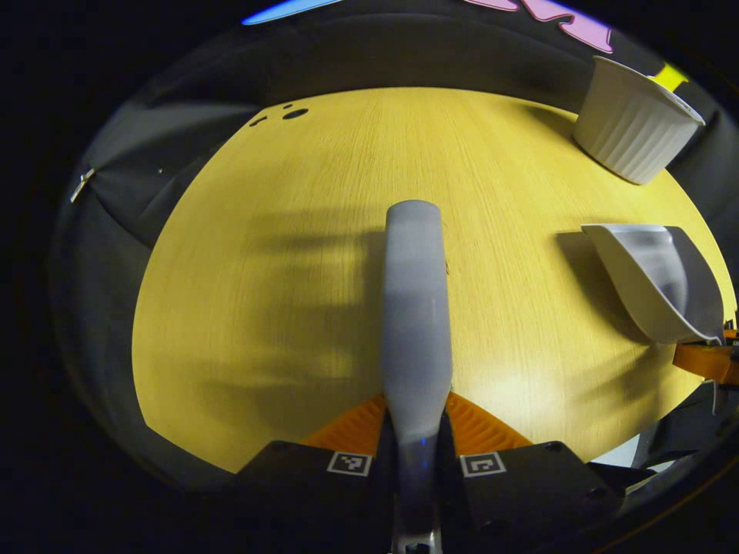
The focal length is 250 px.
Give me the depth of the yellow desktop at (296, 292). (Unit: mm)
197mm
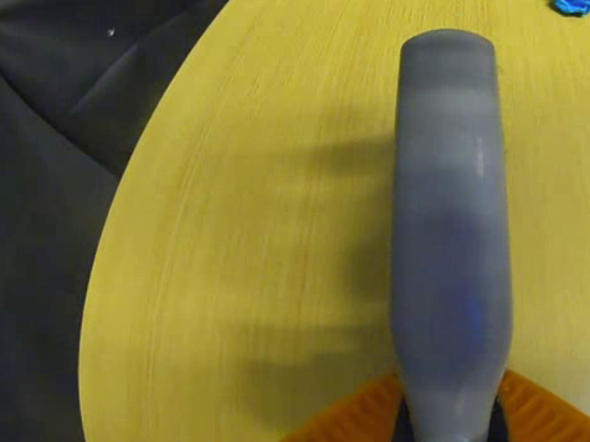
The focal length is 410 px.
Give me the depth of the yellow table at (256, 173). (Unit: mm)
283mm
